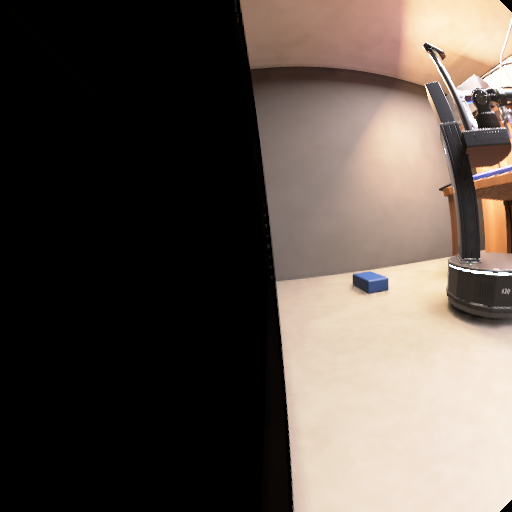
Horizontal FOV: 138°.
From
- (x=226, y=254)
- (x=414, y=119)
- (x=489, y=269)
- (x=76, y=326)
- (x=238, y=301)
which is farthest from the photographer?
(x=414, y=119)

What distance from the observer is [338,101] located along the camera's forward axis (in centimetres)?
194.2

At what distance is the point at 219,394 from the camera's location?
143 millimetres

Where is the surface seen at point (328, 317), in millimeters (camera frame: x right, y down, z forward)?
(388, 329, 1062)

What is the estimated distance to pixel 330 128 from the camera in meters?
1.99

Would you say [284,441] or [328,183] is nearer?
[284,441]

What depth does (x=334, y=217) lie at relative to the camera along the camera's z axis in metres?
2.08

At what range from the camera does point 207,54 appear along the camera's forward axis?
194 millimetres

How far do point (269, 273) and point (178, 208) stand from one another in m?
2.15

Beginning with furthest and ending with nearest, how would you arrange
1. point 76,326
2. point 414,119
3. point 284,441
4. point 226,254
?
point 414,119 > point 284,441 > point 226,254 > point 76,326

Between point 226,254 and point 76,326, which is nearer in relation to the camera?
point 76,326

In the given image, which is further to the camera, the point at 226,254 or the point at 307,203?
the point at 307,203

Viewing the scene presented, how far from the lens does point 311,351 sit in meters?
0.75

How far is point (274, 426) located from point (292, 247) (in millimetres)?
1823

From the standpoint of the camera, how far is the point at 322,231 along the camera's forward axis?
209.5 cm

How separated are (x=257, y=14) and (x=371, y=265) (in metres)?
2.89

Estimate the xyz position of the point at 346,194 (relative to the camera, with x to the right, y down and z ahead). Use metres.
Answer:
(0.955, -0.649, 2.046)

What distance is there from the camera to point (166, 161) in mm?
101

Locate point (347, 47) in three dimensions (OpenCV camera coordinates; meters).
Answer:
(1.072, -2.443, 1.462)

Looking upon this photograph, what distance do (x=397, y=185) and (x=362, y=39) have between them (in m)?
1.83

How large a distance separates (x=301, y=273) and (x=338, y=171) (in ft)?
3.81

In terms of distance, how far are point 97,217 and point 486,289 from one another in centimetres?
114.0

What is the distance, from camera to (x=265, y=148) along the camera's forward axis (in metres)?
2.05
